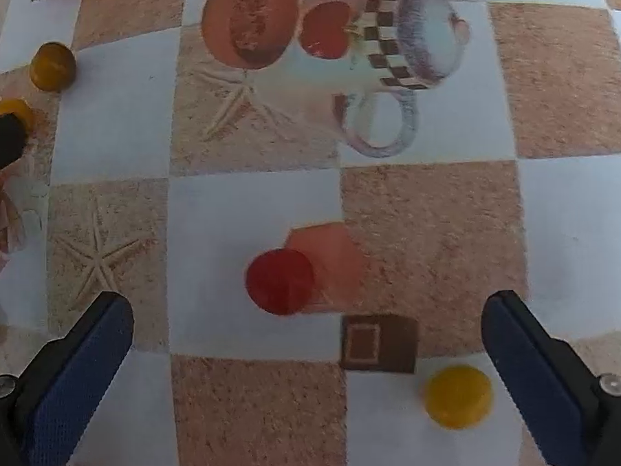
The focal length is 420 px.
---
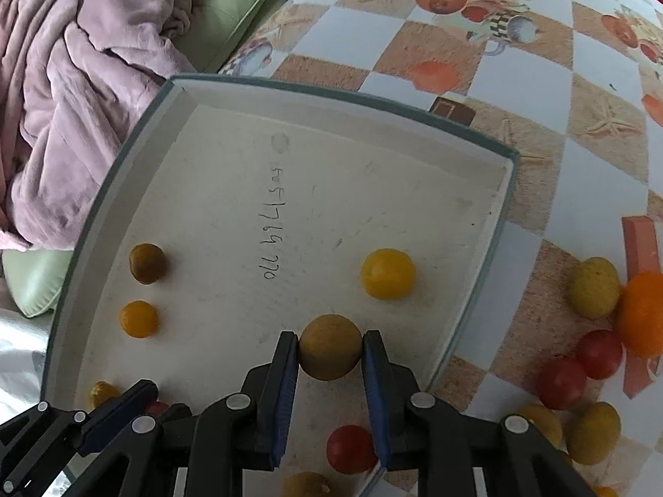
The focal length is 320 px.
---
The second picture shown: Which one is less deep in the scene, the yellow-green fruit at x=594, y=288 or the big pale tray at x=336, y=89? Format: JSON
{"answer": "yellow-green fruit"}
